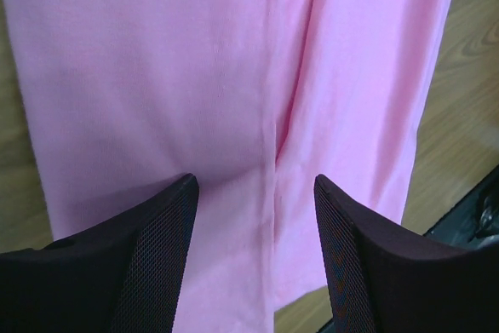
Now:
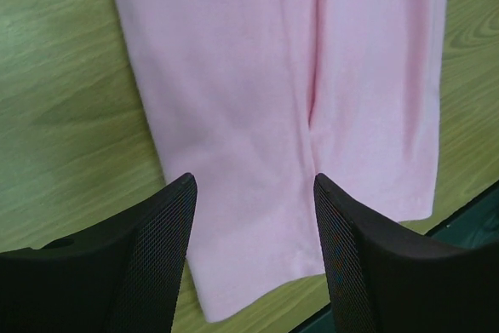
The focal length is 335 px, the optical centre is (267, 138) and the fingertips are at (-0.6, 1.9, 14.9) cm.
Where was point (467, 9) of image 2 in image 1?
[481, 14]
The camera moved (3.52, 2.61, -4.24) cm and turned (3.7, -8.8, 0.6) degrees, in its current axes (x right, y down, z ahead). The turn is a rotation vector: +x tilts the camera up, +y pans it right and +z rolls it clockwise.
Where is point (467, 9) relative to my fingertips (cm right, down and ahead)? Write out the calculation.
Same point in image 1: (481, 14)
Lens distortion: small
With the camera's turn undone = (481, 14) rotated by (-3.7, 8.8, -0.6) degrees = (554, 22)
Parallax in x = 554 - 467 = 87 px
Pixels from centre = 554 - 267 = 287 px
Depth = (focal length · move right - pixels from centre · move ahead) / parallax = (335 · 3.52 - 287 · (-4.24)) / 87 = (1179.2 - (-1216.88)) / 87 = 2396.08 / 87 = 27.5 cm
Right of the camera ≈ 16.7 cm
Down from the camera ≈ -10.8 cm
From the fingertips = (right, down, depth) - fingertips = (16.7, -10.8, 27.5) - (-0.6, 1.9, 14.9) = (17.3, -12.7, 12.6) cm
If I closed now, would that point be between the fingertips? no
